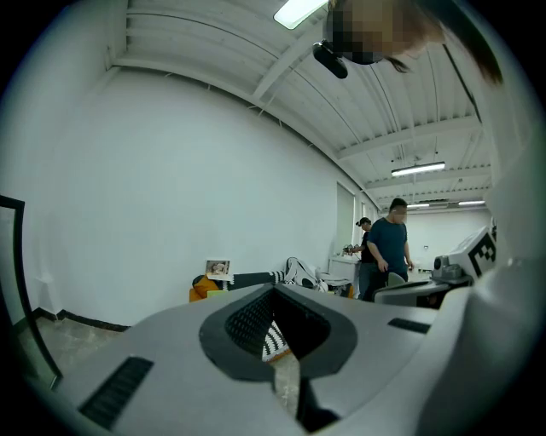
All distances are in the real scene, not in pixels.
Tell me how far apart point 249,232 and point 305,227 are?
908mm

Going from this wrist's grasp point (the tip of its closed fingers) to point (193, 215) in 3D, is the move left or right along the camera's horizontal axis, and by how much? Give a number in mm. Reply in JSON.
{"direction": "left", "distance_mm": 713}

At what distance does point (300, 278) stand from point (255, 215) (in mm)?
848

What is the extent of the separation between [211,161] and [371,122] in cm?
237.2

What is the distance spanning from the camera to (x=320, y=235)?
2.088 m

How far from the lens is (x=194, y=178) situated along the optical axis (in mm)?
1043

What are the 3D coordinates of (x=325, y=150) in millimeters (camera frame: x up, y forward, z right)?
(1250, 2076, 950)

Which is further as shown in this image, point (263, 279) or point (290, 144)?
point (290, 144)

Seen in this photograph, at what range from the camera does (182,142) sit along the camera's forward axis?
0.968 m

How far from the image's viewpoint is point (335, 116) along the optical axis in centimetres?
151.6

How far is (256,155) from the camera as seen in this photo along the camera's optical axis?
4.712ft

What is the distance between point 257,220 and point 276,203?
13.76 inches

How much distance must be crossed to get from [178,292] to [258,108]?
2.366m

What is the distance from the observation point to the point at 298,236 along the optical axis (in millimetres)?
1772

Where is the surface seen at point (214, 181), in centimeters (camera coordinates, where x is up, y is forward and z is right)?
(36.1, 115.5, -56.2)

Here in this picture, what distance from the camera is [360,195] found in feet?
11.462

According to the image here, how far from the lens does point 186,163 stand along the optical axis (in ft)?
3.277

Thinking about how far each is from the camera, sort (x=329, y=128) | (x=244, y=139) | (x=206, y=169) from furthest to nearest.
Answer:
1. (x=329, y=128)
2. (x=244, y=139)
3. (x=206, y=169)

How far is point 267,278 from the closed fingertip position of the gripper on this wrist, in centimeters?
145.1

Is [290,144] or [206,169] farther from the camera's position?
[290,144]

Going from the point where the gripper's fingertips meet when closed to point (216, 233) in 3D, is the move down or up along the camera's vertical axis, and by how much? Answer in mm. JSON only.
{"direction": "down", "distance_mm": 85}

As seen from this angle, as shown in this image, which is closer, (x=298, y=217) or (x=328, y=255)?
(x=298, y=217)

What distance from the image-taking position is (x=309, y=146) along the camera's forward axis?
206.7 cm

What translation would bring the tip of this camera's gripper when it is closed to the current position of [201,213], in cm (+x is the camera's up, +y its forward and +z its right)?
(10.6, 97.2, -65.2)

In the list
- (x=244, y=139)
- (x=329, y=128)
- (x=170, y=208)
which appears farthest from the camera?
(x=329, y=128)

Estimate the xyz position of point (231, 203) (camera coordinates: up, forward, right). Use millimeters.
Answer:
(152, 1250, -413)

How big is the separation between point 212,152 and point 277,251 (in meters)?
1.326
